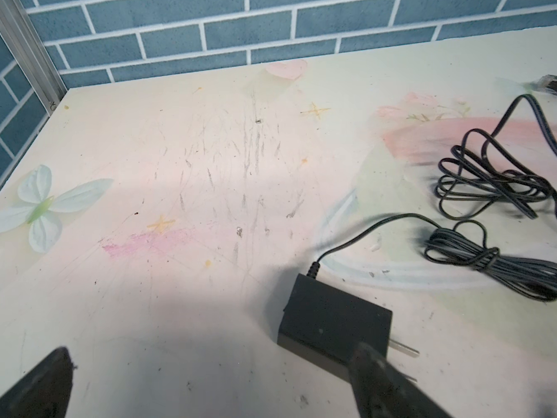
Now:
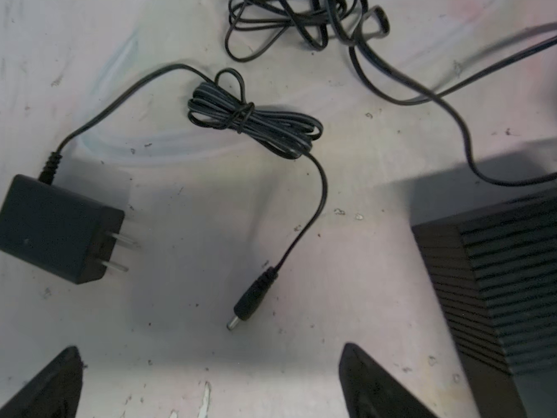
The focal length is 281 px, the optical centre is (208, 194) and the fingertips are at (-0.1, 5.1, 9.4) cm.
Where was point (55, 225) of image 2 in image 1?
[345, 321]
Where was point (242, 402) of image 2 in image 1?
out of view
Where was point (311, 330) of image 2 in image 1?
out of view
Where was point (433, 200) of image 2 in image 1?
out of view
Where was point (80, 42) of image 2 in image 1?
[307, 192]
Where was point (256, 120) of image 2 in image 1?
[505, 262]
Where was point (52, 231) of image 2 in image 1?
[342, 326]
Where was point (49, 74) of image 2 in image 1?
[284, 209]
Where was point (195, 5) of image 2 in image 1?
[400, 180]
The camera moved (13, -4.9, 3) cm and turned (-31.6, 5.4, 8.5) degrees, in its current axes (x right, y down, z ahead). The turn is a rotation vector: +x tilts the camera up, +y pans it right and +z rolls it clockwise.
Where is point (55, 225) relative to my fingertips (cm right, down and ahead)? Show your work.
In image 1: (345, 321)
Lens distortion: small
Without the rotation = (345, 321) rotated by (31.6, -5.4, -8.5) degrees = (310, 140)
Shift in x = 310 - 55 = 255 px
Pixels from centre = 310 - 208 = 102 px
Depth = (focal length * move right - pixels from centre * move ahead) / shift = (281 * 13 - 102 * 3) / 255 = (3653 - 306) / 255 = 3347 / 255 = 13.1 cm
Right of the camera = (x - centre x) * depth / focal length = (55 - 208) * 13.1 / 281 = -7.1 cm
Down from the camera = (y - centre y) * depth / focal length = (225 - 194) * 13.1 / 281 = 1.4 cm
From the fingertips = (right, down, depth) - fingertips = (-7.1, 1.4, 13.1) - (-0.1, 5.1, 9.4) = (-7.0, -3.7, 3.7) cm
Between the fingers? no
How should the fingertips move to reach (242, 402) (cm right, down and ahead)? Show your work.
In image 1: out of view, so can't triangulate
Depth ≈ 13.0 cm
Right of the camera ≈ 1.6 cm
Down from the camera ≈ 8.9 cm
From the fingertips = (right, down, depth) - fingertips = (1.6, 8.9, 13.0) - (-0.1, 5.1, 9.4) = (1.7, 3.8, 3.6) cm
Between the fingers? no
